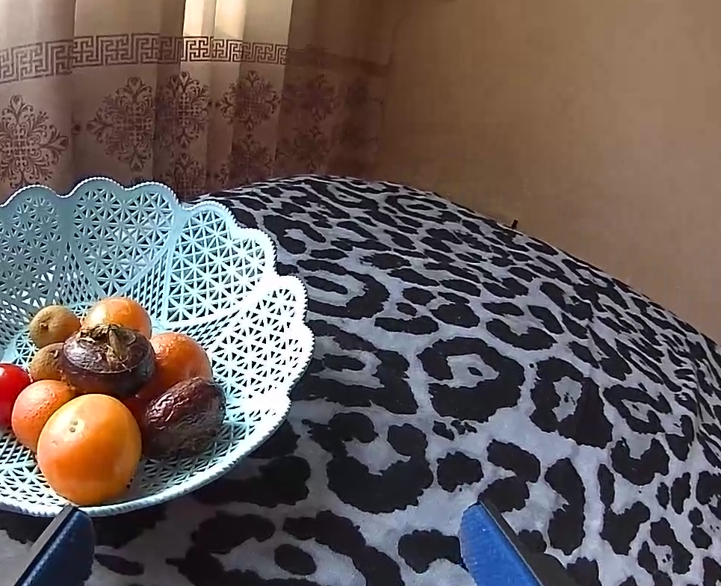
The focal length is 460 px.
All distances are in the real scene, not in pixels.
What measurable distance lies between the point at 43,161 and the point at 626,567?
0.709 metres

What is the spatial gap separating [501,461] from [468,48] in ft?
5.197

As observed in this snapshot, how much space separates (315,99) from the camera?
1.266 metres

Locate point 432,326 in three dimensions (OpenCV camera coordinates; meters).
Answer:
(0.050, 0.022, 0.317)

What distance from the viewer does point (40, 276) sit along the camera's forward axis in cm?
23.1

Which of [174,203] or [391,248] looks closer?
[174,203]

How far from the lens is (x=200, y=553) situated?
0.149 meters

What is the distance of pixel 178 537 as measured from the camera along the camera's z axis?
15.2 cm

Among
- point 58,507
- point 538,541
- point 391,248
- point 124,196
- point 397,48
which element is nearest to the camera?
point 58,507

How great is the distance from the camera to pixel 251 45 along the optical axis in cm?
88.7

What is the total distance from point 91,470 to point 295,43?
3.787 feet

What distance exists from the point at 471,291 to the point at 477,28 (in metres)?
1.439

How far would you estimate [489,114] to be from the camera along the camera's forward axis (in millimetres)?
1518

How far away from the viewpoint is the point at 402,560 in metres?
0.167

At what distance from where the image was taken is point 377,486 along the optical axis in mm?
198

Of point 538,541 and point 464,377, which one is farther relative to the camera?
point 464,377

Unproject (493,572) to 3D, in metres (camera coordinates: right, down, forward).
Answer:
(0.033, 0.061, 0.088)
